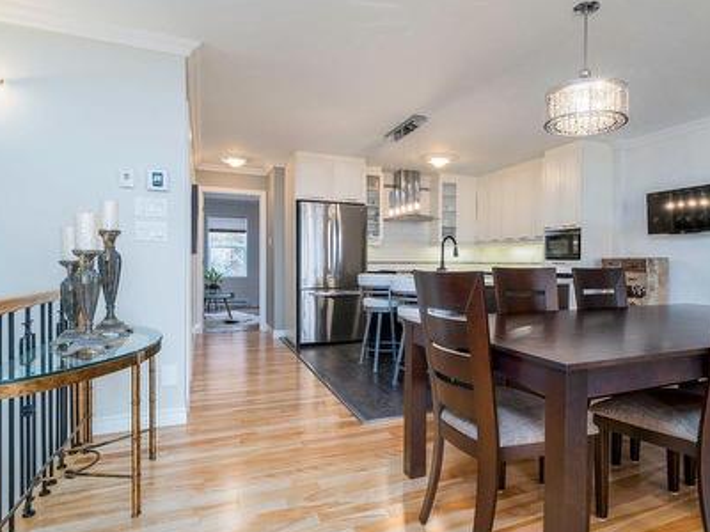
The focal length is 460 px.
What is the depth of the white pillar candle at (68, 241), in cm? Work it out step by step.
Opposite edges: (69, 225), (67, 261)
True size ≈ 16.0 cm
Apparent size = √((69 − 67)² + (261 − 225)²) = 36 px
Distance from the camera = focal length × true size ÷ apparent size = 460 × 16.0 ÷ 36 = 204.4 cm
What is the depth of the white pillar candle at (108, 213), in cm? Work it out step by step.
Opposite edges: (109, 199), (110, 230)
True size ≈ 14.7 cm
Apparent size = √((110 − 109)² + (230 − 199)²) = 31 px
Distance from the camera = focal length × true size ÷ apparent size = 460 × 14.7 ÷ 31 = 218.1 cm
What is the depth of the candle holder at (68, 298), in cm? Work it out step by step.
Opposite edges: (68, 259), (67, 345)
True size ≈ 37.7 cm
Apparent size = √((68 − 67)² + (345 − 259)²) = 86 px
Distance from the camera = focal length × true size ÷ apparent size = 460 × 37.7 ÷ 86 = 201.7 cm
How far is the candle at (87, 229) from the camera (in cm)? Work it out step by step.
Opposite edges: (87, 211), (87, 251)
True size ≈ 17.2 cm
Apparent size = 251 − 211 = 40 px
Distance from the camera = focal length × true size ÷ apparent size = 460 × 17.2 ÷ 40 = 197.8 cm
